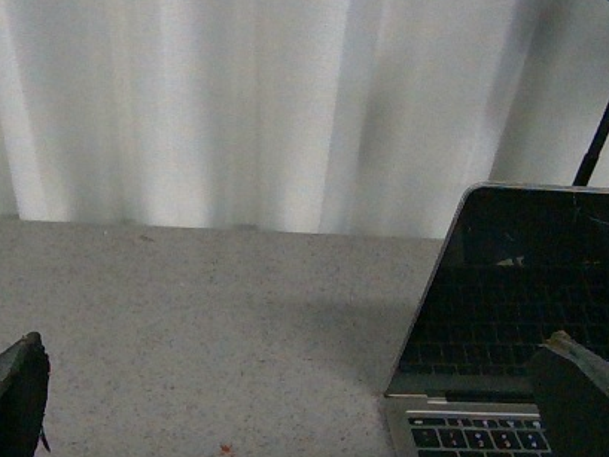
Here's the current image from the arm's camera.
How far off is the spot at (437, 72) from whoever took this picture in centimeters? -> It's roughly 60.3 cm from the lens.
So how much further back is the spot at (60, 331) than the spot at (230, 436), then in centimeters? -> That's about 6.8 cm.
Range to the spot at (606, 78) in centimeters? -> Estimated at 59.6 cm.
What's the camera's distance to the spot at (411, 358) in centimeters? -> About 42.3 cm.
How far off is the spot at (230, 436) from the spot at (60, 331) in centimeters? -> Approximately 17.9 cm.
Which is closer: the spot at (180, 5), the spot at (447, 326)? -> The spot at (447, 326), I think.
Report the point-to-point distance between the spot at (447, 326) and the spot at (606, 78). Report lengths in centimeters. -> Approximately 34.6 cm.
